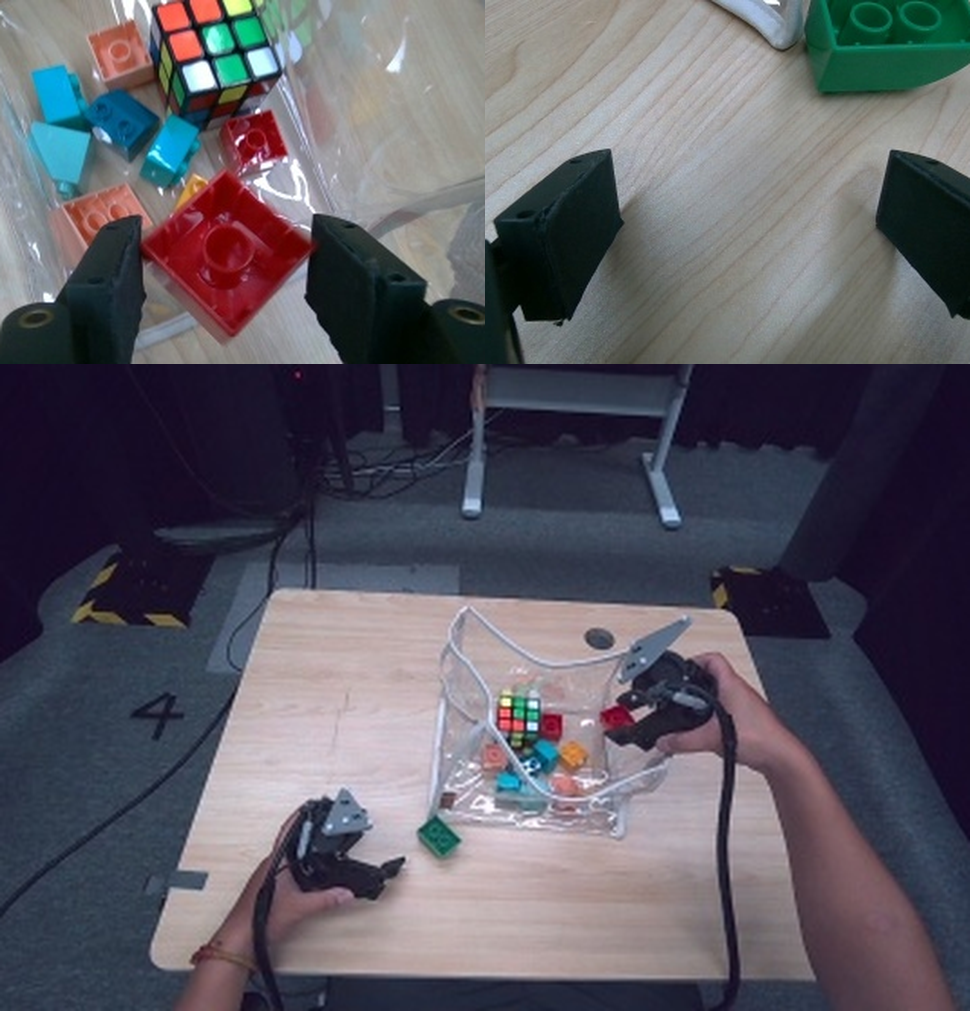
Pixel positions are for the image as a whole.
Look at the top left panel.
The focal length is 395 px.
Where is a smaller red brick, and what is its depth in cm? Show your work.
Position in the image: (252, 140)
Endpoints: (223, 150), (281, 135)
Apparent size = √((281 − 223)² + (150 − 135)²) = 60 px
Real size ≈ 3.7 cm
Distance = focal length × real size ÷ apparent size = 395 × 3.7 ÷ 60 = 24.4 cm
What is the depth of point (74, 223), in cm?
20.9
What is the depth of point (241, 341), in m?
0.239
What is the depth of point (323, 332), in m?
0.248
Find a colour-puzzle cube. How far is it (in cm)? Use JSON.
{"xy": [214, 50], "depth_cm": 20.6}
